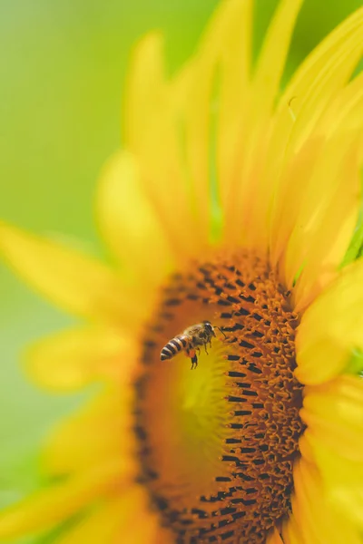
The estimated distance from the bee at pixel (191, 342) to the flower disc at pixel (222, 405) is 1.3 centimeters.
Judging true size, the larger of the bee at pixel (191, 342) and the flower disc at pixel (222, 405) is the flower disc.
